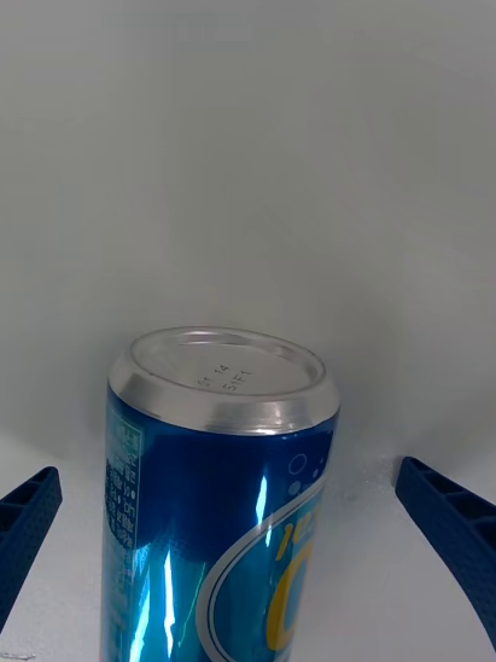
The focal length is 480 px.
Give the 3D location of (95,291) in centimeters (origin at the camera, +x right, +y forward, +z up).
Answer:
(-4.3, 13.4, 1.1)

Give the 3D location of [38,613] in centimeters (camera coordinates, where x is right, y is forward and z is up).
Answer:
(-7.8, 16.9, -10.4)

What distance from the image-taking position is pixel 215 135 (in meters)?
0.12

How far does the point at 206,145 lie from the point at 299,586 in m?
0.11

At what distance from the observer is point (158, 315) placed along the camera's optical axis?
13.4cm

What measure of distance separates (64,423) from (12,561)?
0.160ft

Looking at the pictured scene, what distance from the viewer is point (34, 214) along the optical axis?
131mm

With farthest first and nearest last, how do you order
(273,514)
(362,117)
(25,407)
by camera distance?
(25,407)
(362,117)
(273,514)

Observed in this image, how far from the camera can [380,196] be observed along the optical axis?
119 millimetres

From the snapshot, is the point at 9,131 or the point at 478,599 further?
the point at 9,131

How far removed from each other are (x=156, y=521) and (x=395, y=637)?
0.361 feet

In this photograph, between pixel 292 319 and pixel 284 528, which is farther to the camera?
pixel 292 319

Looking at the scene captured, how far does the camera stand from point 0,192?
13.0 centimetres

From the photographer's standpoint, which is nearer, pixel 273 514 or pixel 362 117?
pixel 273 514

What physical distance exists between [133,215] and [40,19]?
0.05 meters

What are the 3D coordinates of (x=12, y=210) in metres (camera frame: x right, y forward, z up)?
(-0.066, 0.131, 0.034)

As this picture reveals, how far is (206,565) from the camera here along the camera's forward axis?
0.301ft

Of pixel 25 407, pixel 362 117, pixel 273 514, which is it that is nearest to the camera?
pixel 273 514

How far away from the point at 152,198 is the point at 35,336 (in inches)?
2.17

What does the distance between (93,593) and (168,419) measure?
0.382ft

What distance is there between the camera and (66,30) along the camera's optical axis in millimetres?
118

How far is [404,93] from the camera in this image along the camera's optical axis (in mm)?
113

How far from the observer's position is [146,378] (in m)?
0.09
